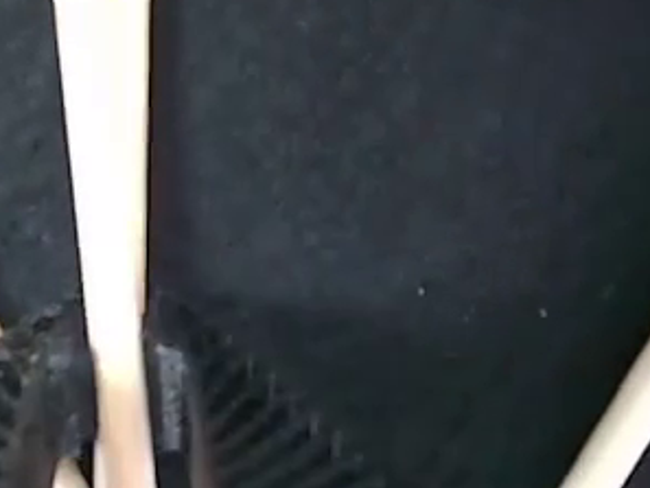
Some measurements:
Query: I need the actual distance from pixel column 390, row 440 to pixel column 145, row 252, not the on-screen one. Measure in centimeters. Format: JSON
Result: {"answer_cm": 4}
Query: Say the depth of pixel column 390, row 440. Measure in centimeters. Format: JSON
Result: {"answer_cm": 13}
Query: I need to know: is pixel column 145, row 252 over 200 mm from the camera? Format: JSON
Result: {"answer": false}
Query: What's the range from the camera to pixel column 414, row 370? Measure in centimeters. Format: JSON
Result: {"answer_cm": 12}
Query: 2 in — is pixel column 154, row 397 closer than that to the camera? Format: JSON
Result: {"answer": false}
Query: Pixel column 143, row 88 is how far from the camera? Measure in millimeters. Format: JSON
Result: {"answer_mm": 108}
